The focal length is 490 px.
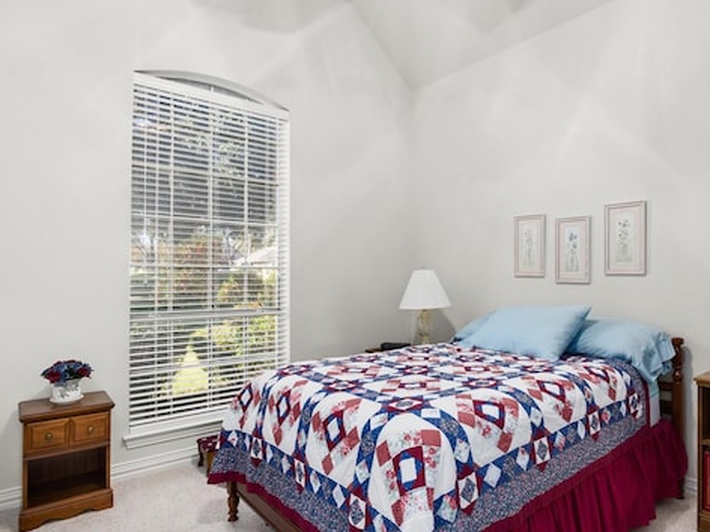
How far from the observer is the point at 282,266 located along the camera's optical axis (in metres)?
3.98

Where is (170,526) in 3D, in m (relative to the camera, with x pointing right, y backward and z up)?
(-0.93, -2.58, -1.33)

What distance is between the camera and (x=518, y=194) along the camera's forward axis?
148 inches

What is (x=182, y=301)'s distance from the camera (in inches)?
138

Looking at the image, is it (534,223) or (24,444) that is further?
(534,223)

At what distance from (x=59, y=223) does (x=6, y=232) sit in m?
0.25

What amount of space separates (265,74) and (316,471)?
3.01m

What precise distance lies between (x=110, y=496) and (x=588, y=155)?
11.8ft

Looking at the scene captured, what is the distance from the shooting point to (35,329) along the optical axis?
9.74ft

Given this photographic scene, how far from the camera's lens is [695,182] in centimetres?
274

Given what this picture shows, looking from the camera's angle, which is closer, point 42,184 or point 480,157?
point 42,184

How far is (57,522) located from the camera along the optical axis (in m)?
2.67

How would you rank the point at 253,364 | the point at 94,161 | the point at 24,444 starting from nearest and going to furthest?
the point at 24,444, the point at 94,161, the point at 253,364

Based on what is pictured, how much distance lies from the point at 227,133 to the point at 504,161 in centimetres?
212

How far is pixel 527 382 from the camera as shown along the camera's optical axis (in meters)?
2.15

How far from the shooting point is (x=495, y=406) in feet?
6.09

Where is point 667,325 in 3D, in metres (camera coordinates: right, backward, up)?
(1.91, -2.85, -0.36)

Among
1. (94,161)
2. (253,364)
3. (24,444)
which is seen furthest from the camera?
(253,364)

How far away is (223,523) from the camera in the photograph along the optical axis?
2.58 meters

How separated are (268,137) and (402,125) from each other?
140 centimetres

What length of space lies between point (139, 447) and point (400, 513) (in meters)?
2.40

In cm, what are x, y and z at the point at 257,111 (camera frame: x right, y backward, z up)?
(-72, -386, 117)

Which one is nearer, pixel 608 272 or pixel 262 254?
pixel 608 272
